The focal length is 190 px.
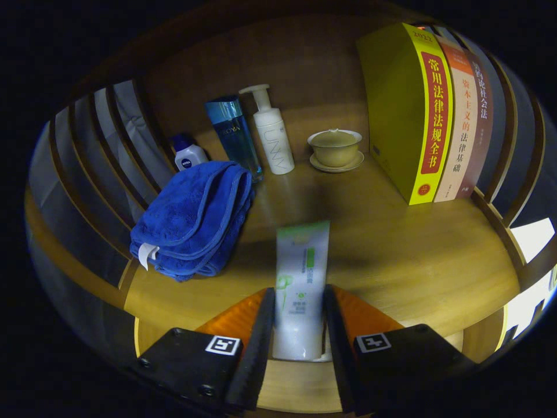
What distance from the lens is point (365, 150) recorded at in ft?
1.02

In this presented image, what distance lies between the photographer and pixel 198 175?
22.9cm

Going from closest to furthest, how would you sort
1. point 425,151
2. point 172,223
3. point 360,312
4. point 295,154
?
point 360,312 → point 425,151 → point 172,223 → point 295,154

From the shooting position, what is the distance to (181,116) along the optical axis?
0.930 ft

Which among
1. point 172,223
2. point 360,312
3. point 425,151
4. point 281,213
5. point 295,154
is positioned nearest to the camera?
point 360,312

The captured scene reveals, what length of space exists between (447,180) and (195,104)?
1.331 ft

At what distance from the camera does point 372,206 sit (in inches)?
8.51

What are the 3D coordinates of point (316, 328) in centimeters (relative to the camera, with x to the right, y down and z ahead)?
(2.4, 9.6, 10.6)

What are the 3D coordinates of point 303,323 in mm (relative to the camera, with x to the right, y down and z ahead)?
(15, 90, 108)

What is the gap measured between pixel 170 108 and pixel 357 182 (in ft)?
1.21

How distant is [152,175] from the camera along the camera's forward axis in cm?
29.3

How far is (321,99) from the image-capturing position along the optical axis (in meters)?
0.25

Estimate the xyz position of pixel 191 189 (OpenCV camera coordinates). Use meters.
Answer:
(-0.103, -0.027, 0.207)

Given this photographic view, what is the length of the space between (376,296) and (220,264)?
0.16m

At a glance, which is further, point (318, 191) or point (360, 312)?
point (318, 191)

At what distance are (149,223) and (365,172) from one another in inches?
12.78

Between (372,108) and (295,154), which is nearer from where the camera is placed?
(372,108)

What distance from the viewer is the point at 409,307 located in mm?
111

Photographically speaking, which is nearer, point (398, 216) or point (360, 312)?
point (360, 312)

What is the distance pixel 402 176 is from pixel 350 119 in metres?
0.15

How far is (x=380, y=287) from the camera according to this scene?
5.34 inches

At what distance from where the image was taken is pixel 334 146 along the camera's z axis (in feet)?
0.78

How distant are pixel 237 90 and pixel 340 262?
31.9 centimetres
